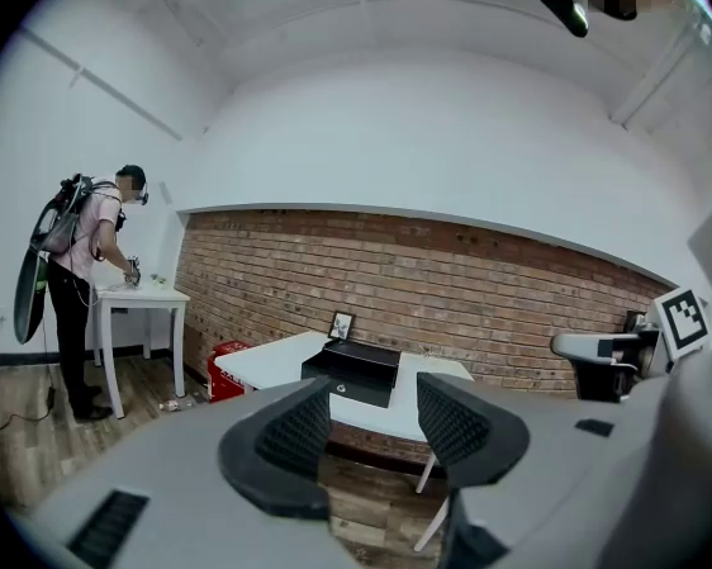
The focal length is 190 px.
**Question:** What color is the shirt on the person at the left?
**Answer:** Light pink

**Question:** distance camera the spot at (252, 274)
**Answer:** roughly 119.5 centimeters

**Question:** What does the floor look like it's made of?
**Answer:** It looks like wood or wood-look planks.

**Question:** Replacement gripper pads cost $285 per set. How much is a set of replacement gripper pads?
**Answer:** A set costs $285.

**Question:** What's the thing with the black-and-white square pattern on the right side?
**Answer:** It's a fiducial marker tag mounted on the robot hardware.

